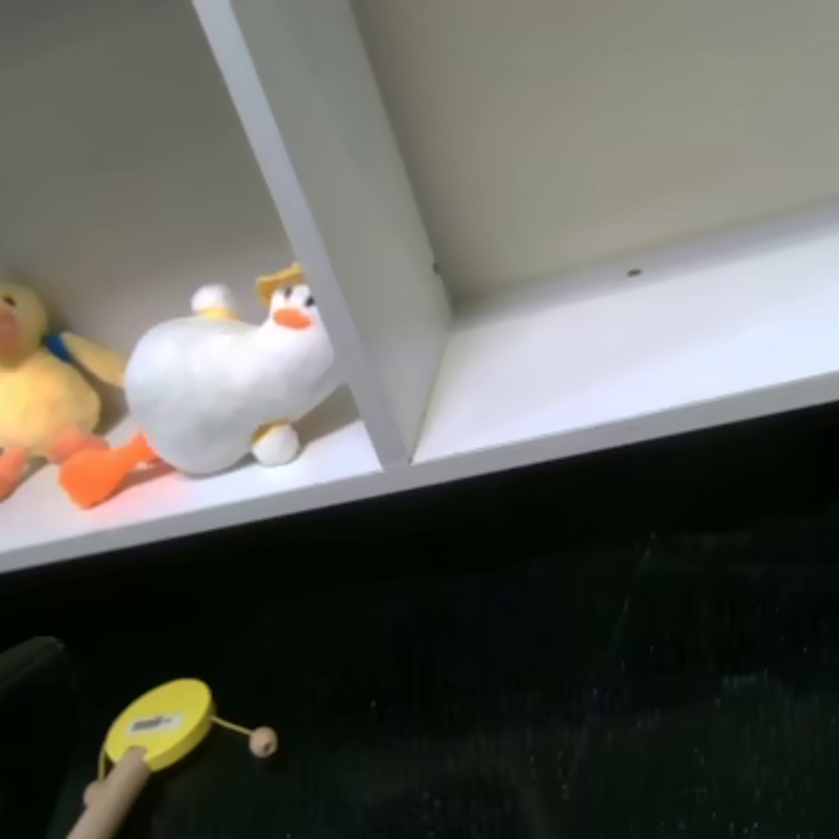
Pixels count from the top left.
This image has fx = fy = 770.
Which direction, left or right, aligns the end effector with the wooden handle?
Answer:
Left, I think.
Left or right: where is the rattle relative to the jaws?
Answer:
Confirmed: left.
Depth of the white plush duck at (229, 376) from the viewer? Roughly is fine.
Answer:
Approximately 13 in.
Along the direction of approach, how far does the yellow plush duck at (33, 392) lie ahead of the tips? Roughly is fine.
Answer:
13 in along the approach axis.
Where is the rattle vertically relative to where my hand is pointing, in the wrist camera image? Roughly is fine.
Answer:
Just 8 in down.
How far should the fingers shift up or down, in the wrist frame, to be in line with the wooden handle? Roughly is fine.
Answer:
Moving 8 in down aligns it.
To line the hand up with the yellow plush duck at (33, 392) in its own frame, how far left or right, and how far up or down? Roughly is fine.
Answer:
The gripper should go 10 in left and 5 in down.
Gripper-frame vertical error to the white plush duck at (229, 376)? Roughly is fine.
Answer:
The up/down offset of the white plush duck at (229, 376) from the tool axis, in the gripper frame, is 3 in down.
